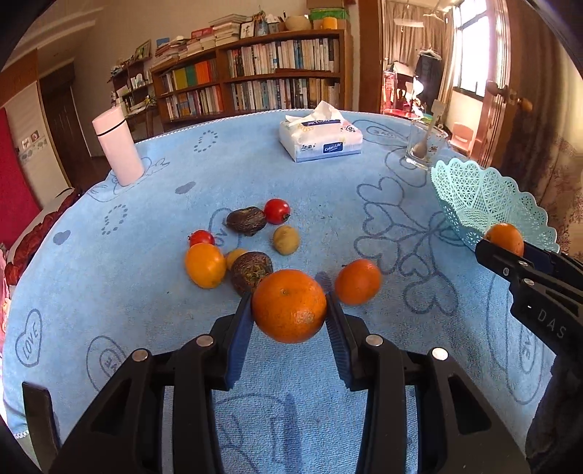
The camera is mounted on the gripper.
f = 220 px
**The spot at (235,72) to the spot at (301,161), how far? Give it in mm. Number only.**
1340

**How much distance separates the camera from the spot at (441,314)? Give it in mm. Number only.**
163

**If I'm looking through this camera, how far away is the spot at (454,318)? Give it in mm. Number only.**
156

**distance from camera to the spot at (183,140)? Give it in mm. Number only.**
425

